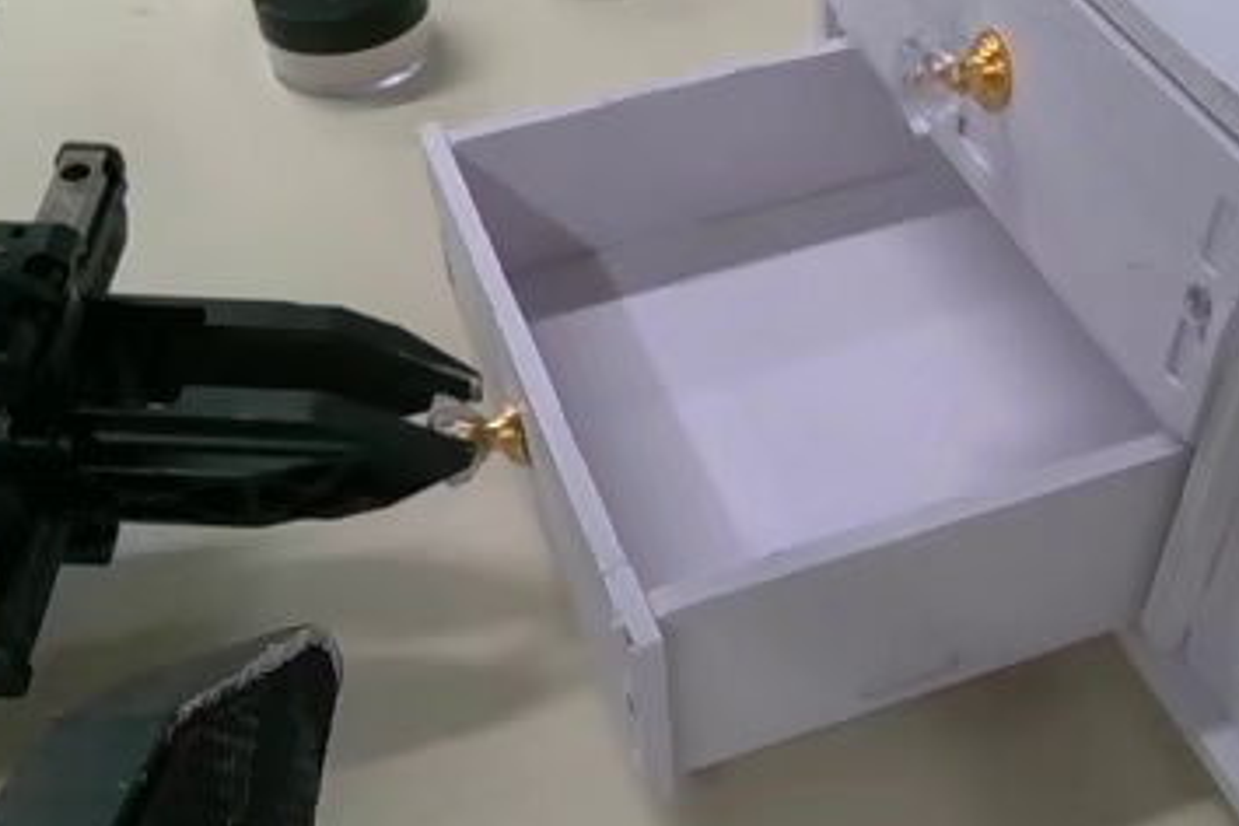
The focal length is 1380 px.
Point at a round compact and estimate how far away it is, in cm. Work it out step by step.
Position in the image: (341, 1)
Endpoints: (260, 30), (430, 2)
Size in the image = sqrt((430 - 260)^2 + (30 - 2)^2) = 172 px
True size ≈ 5.3 cm
Depth = focal length * true size / size in the image = 1380 * 5.3 / 172 = 42.5 cm
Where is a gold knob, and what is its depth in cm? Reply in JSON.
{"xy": [978, 71], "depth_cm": 25.2}
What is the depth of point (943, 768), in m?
0.266
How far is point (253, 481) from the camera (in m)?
0.250
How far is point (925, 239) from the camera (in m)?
0.344
